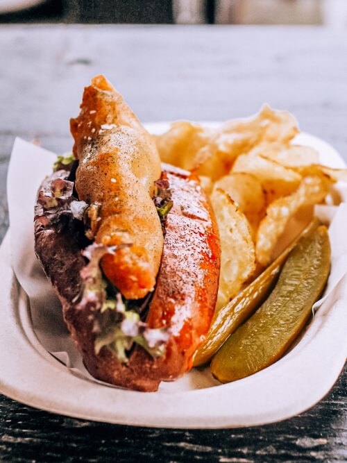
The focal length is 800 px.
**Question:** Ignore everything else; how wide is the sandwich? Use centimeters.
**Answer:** 8.0 cm

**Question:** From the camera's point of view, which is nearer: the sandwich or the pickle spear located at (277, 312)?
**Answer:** the sandwich

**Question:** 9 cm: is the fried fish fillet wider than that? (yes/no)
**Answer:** no

